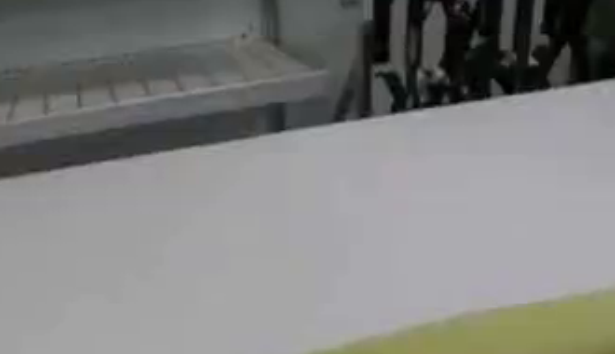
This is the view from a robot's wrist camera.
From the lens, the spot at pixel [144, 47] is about 130.1 centimeters away.
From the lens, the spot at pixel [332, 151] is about 55.2 centimeters away.
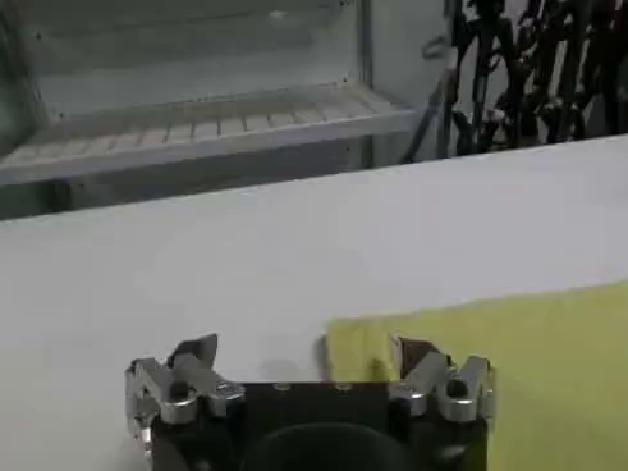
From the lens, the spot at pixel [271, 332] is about 25.5 centimeters away.
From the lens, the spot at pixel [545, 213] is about 37.0 centimeters away.
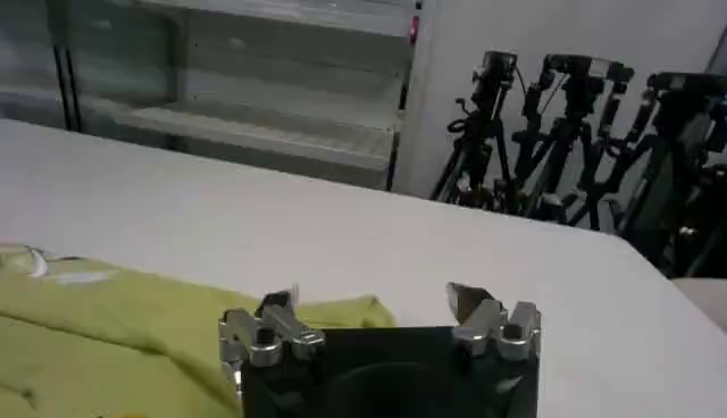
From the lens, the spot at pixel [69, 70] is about 103.8 centimeters away.
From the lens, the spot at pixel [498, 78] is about 100.4 centimeters away.
